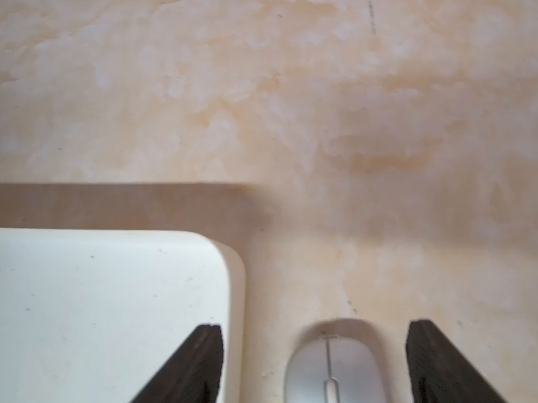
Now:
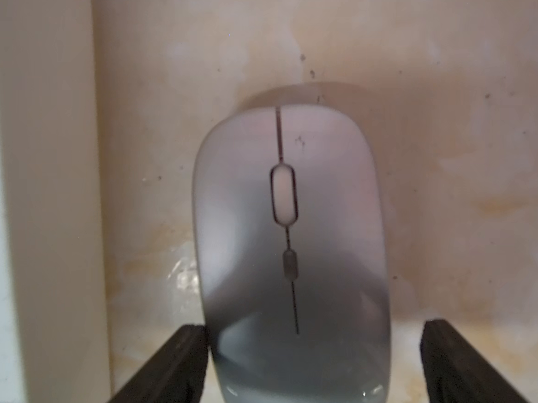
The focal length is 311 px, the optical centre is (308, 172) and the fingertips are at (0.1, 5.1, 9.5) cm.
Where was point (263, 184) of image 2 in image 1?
[321, 391]
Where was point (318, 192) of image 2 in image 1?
[350, 391]
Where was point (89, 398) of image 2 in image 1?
out of view
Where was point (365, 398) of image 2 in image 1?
out of view
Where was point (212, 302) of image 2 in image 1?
out of view
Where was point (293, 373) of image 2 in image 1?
out of view
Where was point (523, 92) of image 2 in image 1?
[480, 320]
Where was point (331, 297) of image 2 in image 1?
out of view
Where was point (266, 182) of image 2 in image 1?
[322, 390]
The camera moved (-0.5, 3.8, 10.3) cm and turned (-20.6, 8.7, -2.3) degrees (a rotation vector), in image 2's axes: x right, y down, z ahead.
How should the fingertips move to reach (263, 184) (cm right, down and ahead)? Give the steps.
Match in image 1: (321, 391)
Lens distortion: small, but non-square pixels can throw off triangulation
Estimated depth ≈ 8.3 cm
Right of the camera = (x − centre x) × depth ÷ focal length = (263 − 308) × 8.3 ÷ 311 = -1.2 cm
Down from the camera = (y − centre y) × depth ÷ focal length = (184 − 172) × 8.3 ÷ 311 = 0.3 cm
Offset = (right, down, depth) − fingertips = (-1.2, 0.3, 8.3) − (0.1, 5.1, 9.5) = (-1.3, -4.8, -1.2) cm
Between the fingers? no
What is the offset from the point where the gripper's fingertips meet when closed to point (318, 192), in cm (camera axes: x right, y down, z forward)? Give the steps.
Match in image 1: (350, 391)
Lens distortion: small, but non-square pixels can throw off triangulation
Estimated depth ≈ 8.4 cm
Right of the camera = (x − centre x) × depth ÷ focal length = (318 − 308) × 8.4 ÷ 311 = 0.3 cm
Down from the camera = (y − centre y) × depth ÷ focal length = (192 − 172) × 8.4 ÷ 311 = 0.5 cm
Offset = (right, down, depth) − fingertips = (0.3, 0.5, 8.4) − (0.1, 5.1, 9.5) = (0.2, -4.6, -1.1) cm
Between the fingers? no
